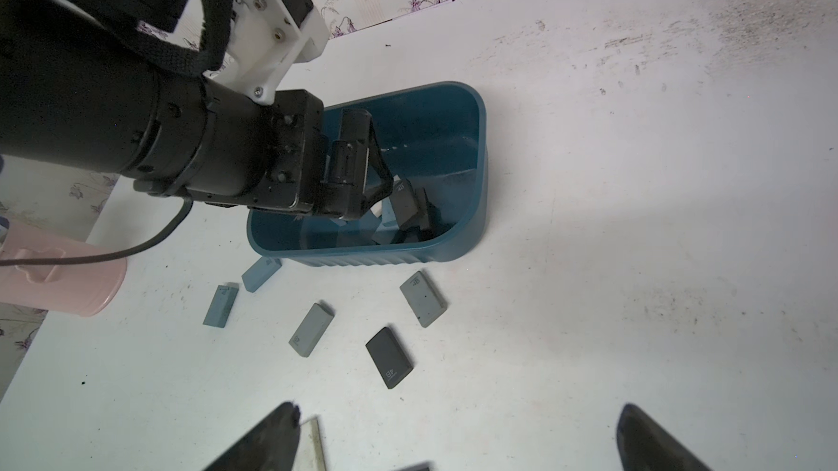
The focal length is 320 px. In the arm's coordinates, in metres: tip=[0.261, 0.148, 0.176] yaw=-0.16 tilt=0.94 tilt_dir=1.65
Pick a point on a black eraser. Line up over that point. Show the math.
Black eraser: pixel (384, 347)
Going straight down, the gripper lands at: (524, 410)
Gap right in the picture ≈ -0.120 m
Gap up in the picture ≈ 0.046 m
Picture right, in the arm's axes = (cos(yaw), sin(yaw)) = (cos(-0.16), sin(-0.16)) = (0.987, -0.159)
Picture up, in the arm's axes = (-sin(yaw), cos(yaw)) = (0.159, 0.987)
Move = gap right × picture right + gap up × picture up = -0.120 × (0.987, -0.159) + 0.046 × (0.159, 0.987) = (-0.111, 0.064) m
Target = tip + move = (0.261, 0.148) + (-0.111, 0.064) = (0.150, 0.212) m
Length of the move = √((-0.111)² + 0.064²) = 0.128 m
Lined up already (within 0.02 m)? 0.128 ≥ 0.02, so no
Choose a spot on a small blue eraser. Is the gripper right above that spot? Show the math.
Small blue eraser: pixel (223, 302)
Going straight down, the gripper lands at: (524, 410)
Gap right in the picture ≈ -0.336 m
Gap up in the picture ≈ 0.102 m
Picture right, in the arm's axes = (cos(yaw), sin(yaw)) = (cos(-0.16), sin(-0.16)) = (0.987, -0.159)
Picture up, in the arm's axes = (-sin(yaw), cos(yaw)) = (0.159, 0.987)
Move = gap right × picture right + gap up × picture up = -0.336 × (0.987, -0.159) + 0.102 × (0.159, 0.987) = (-0.315, 0.154) m
Target = tip + move = (0.261, 0.148) + (-0.315, 0.154) = (-0.054, 0.302) m
Length of the move = √((-0.315)² + 0.154²) = 0.351 m
Lined up (within 0.02 m)? 0.351 ≥ 0.02, so no
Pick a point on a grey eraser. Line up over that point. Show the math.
Grey eraser: pixel (317, 320)
Going straight down, the gripper lands at: (524, 410)
Gap right in the picture ≈ -0.198 m
Gap up in the picture ≈ 0.074 m
Picture right, in the arm's axes = (cos(yaw), sin(yaw)) = (cos(-0.16), sin(-0.16)) = (0.987, -0.159)
Picture up, in the arm's axes = (-sin(yaw), cos(yaw)) = (0.159, 0.987)
Move = gap right × picture right + gap up × picture up = -0.198 × (0.987, -0.159) + 0.074 × (0.159, 0.987) = (-0.184, 0.105) m
Target = tip + move = (0.261, 0.148) + (-0.184, 0.105) = (0.077, 0.253) m
Length of the move = √((-0.184)² + 0.105²) = 0.212 m
Lined up already (within 0.02 m)? 0.212 ≥ 0.02, so no
